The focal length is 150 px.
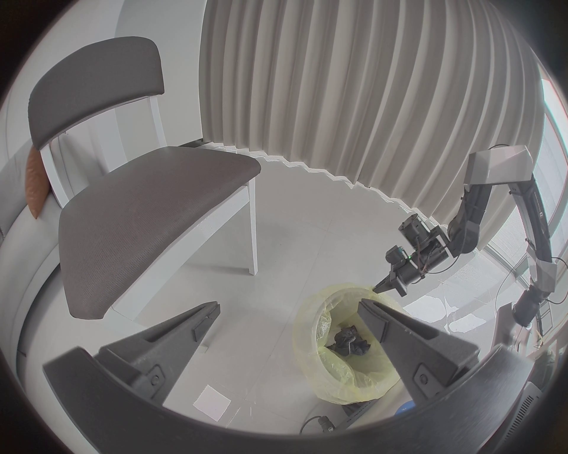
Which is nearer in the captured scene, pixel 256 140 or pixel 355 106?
pixel 355 106

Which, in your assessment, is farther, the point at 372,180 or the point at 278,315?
the point at 372,180

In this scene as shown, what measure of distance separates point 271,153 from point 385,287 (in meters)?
1.533

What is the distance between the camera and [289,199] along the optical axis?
1.010m

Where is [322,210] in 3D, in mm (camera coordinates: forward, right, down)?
(967, 251, -109)

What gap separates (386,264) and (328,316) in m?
0.601

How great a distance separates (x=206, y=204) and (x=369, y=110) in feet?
4.333

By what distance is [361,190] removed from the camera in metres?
1.260

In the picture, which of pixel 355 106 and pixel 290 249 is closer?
pixel 290 249

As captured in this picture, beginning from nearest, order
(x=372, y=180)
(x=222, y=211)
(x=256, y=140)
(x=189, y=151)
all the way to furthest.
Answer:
(x=222, y=211) → (x=189, y=151) → (x=372, y=180) → (x=256, y=140)

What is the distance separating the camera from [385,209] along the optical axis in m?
1.087

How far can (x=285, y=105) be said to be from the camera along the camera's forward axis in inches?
45.79

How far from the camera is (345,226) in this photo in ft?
2.890

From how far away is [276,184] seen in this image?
1144 mm

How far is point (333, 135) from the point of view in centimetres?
115.8

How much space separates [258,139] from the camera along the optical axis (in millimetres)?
1468

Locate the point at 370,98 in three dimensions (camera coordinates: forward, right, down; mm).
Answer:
(831, 643, -964)

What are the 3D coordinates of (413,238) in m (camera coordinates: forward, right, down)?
(0.251, 0.261, 0.023)

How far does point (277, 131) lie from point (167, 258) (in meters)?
1.510

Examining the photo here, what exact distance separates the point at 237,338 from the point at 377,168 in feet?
4.860

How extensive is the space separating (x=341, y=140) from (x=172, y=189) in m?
1.305

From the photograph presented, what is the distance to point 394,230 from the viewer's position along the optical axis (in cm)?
91.0

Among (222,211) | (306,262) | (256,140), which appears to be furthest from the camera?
(256,140)
